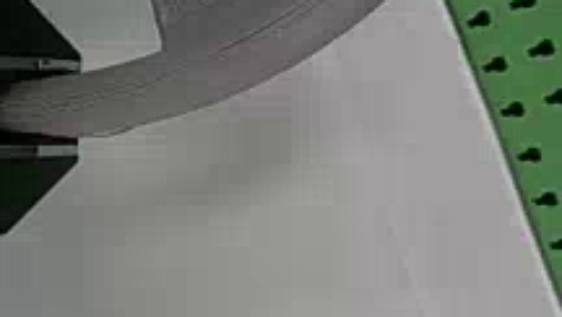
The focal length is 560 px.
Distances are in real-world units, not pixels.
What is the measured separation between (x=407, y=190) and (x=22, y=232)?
0.30 metres

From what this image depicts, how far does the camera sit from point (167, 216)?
0.33 meters

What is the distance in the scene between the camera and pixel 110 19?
33.0cm

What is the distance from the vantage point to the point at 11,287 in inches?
10.83

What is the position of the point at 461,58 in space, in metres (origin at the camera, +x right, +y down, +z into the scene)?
(0.191, -0.106, 0.577)

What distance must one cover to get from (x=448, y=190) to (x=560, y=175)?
0.13 meters

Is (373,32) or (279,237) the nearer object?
(279,237)

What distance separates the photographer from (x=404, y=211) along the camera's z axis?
468mm

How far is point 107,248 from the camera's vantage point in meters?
0.31

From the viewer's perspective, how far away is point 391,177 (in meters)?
0.47

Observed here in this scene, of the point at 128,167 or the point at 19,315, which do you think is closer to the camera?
the point at 19,315

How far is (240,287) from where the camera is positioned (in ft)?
1.15

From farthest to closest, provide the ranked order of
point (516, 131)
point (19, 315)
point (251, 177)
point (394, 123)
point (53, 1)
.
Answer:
point (516, 131)
point (394, 123)
point (251, 177)
point (53, 1)
point (19, 315)

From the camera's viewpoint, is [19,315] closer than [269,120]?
Yes

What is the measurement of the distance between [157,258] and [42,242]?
2.42 inches

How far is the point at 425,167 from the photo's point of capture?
0.50m

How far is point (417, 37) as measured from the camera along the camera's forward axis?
1.748ft

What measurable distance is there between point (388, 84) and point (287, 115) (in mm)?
132

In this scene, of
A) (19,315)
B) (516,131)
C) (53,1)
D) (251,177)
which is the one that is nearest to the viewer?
(19,315)

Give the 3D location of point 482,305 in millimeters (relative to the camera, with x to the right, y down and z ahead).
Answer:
(182, 132, 513)

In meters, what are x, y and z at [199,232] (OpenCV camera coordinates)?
(-0.048, 0.043, 0.339)

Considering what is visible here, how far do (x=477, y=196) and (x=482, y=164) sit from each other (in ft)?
0.12

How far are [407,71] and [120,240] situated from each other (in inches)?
12.24
